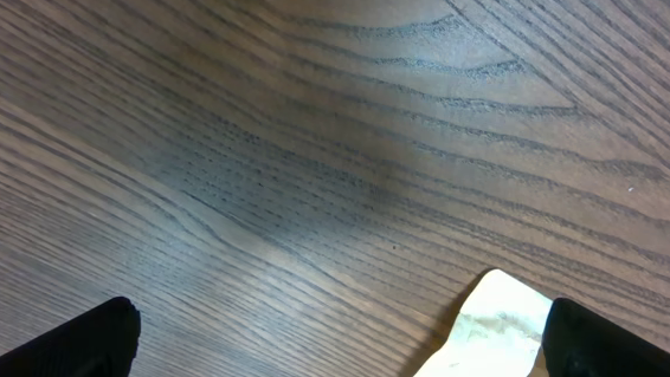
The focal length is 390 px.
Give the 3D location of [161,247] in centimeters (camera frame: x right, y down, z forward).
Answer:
(-8.3, 2.8, 18.5)

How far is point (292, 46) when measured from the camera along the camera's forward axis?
14.9 centimetres

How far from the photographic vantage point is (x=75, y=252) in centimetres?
18.6

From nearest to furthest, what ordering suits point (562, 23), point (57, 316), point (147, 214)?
1. point (562, 23)
2. point (147, 214)
3. point (57, 316)

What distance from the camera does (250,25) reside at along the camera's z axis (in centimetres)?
14.6

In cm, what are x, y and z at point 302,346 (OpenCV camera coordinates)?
(-1.8, 8.6, 21.0)

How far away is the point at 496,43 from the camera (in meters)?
0.15

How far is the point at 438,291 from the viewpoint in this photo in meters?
0.20

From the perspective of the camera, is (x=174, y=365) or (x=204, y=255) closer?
(x=204, y=255)

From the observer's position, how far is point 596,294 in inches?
7.73

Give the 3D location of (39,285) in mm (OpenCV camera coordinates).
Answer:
(-149, 49, 193)

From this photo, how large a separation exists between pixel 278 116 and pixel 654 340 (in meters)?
0.23

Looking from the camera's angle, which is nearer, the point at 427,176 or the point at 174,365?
the point at 427,176

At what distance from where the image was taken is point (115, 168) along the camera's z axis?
169 millimetres

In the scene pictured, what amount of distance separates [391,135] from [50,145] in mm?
147

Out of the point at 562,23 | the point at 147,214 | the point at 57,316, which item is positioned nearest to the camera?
the point at 562,23

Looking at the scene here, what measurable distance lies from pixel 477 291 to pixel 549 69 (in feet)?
0.36

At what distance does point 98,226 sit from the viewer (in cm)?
18.0

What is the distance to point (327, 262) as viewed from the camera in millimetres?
188

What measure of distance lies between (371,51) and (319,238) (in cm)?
8.7

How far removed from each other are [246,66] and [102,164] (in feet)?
0.26

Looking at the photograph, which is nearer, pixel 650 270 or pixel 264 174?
pixel 264 174

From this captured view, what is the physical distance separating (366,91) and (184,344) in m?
0.17
